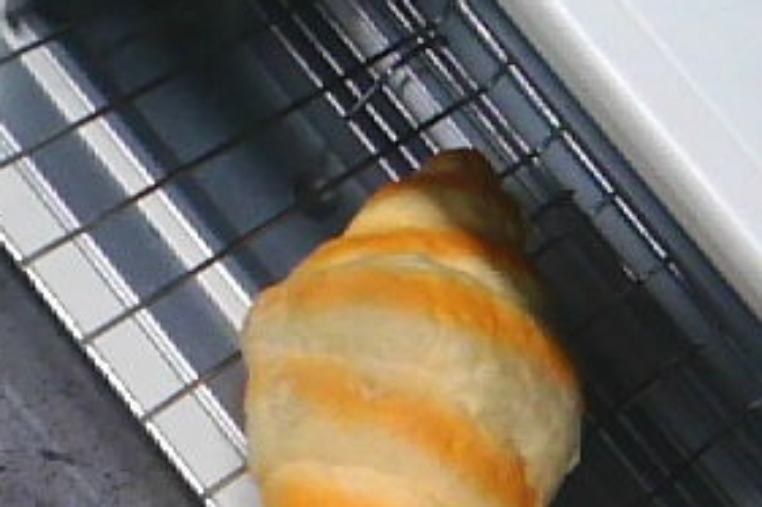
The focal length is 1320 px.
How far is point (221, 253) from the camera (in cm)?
36.5
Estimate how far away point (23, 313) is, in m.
0.382
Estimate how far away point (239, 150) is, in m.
0.389
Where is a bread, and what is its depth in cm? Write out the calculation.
Pixel: (413, 386)
Opposite edges: (259, 486), (575, 437)
Span in pixels = √((575 - 259)² + (486 - 437)²) = 320 px
Real span ≈ 7.3 cm
Distance = focal length × real span / span in pixels = 1320 × 7.3 / 320 = 30.1 cm
